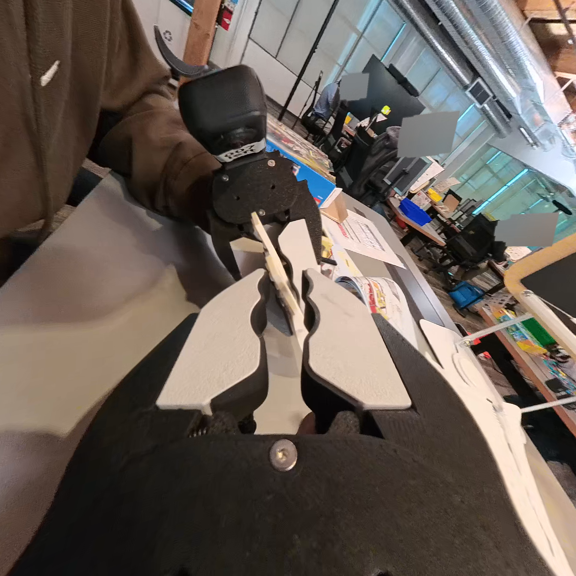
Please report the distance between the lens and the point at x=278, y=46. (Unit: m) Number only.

4.832

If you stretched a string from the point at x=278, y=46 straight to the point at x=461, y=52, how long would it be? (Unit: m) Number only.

3.696

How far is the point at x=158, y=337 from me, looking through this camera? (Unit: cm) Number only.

20.8

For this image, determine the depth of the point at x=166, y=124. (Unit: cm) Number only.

27.8

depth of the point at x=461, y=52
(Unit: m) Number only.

4.865

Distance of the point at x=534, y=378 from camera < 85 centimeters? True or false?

False.

